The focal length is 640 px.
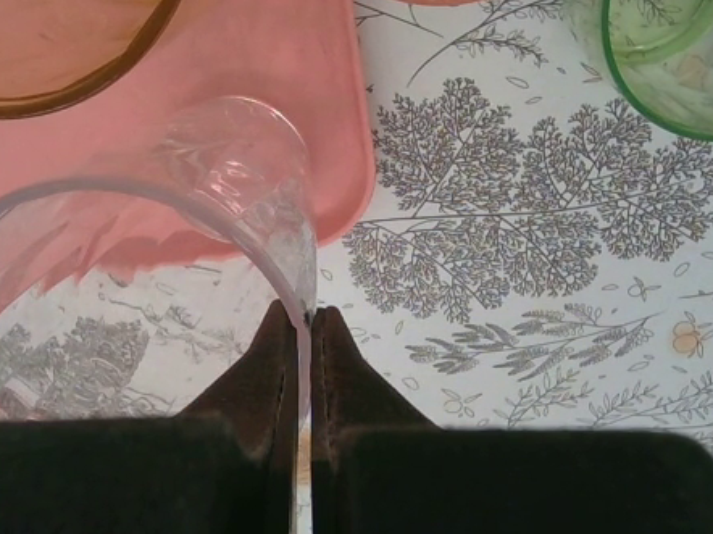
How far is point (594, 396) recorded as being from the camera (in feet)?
1.004

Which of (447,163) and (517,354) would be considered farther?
(517,354)

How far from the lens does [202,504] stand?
3.6 cm

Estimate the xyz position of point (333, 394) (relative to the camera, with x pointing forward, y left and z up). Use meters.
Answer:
(0.092, 0.003, -0.018)

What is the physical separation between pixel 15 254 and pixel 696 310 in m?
0.269

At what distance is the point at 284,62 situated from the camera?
0.780 feet

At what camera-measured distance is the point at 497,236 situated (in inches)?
10.69

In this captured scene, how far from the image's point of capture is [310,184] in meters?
0.257

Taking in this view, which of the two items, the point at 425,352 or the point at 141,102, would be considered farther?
the point at 425,352

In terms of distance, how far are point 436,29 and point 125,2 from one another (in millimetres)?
118

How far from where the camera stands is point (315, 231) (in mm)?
261

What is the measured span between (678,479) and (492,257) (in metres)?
0.245

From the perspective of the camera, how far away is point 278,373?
0.099m

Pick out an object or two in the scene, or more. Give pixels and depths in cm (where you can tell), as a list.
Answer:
- clear tumbler (147, 231)
- floral tablecloth (525, 175): 25.9 cm

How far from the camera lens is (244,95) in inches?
9.60

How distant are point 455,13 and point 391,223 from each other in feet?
0.285

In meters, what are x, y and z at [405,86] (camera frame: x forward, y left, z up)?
(0.244, -0.019, 0.070)

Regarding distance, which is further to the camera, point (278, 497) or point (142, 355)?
point (142, 355)
